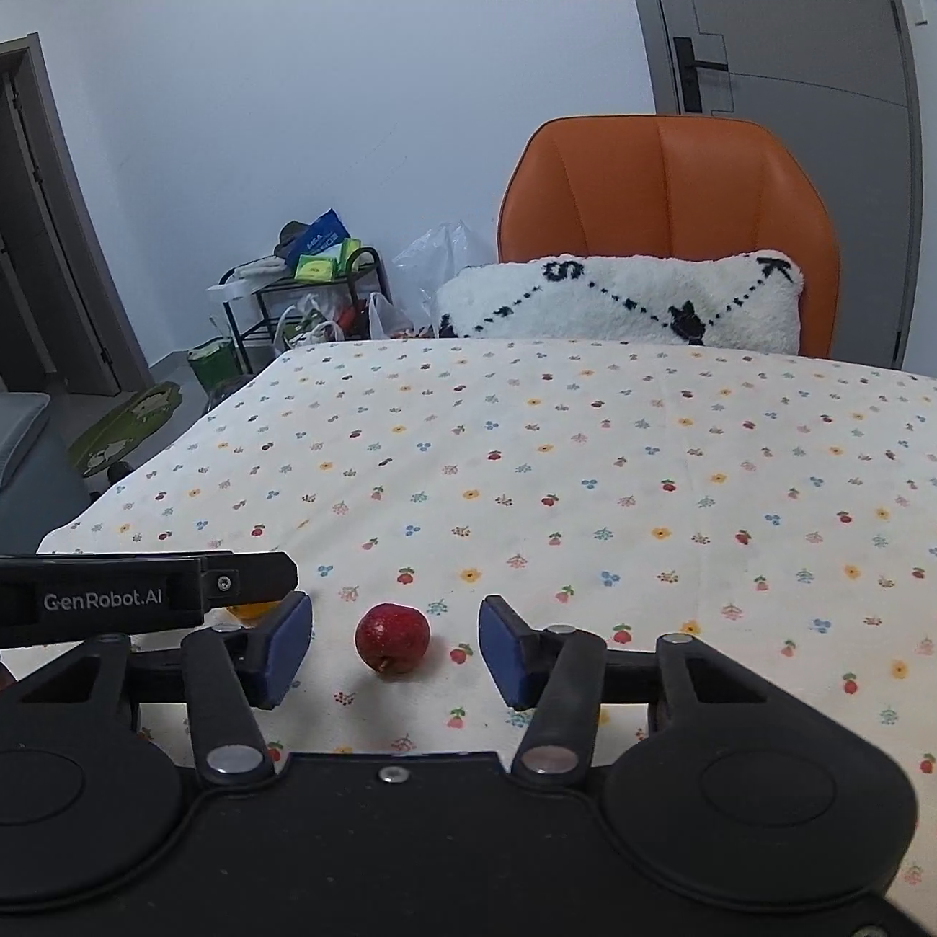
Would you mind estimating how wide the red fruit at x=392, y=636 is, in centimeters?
about 2.6 centimeters
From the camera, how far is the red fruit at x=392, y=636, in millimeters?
about 171 millimeters
